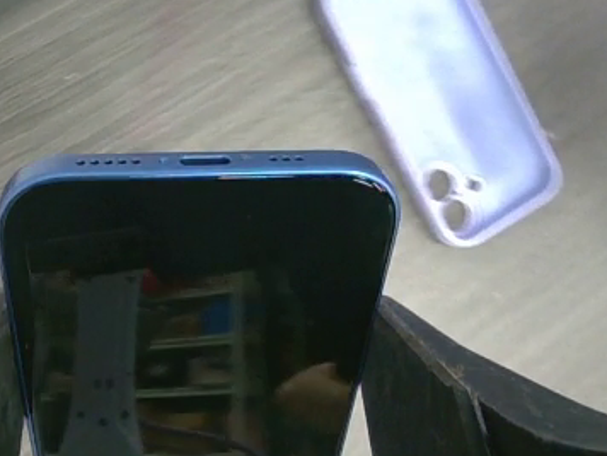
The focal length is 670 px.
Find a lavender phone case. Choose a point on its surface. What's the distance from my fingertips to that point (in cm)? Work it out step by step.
Where the fingertips would meet: pixel (198, 307), depth ≈ 14.9 cm
Lavender phone case: pixel (410, 33), depth ≈ 33.9 cm
Ahead = object depth − fingertip depth = 33.9 − 14.9 = 19.0 cm
Right of the fingertips ≈ 10.3 cm
Down from the fingertips ≈ -11.6 cm
Distance = √(ahead² + right² + down²) = √(19.0² + 10.3² + (-11.6)²) = 24.5 cm
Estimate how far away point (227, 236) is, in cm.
11.8
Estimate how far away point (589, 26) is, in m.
0.364
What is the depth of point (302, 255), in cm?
12.2
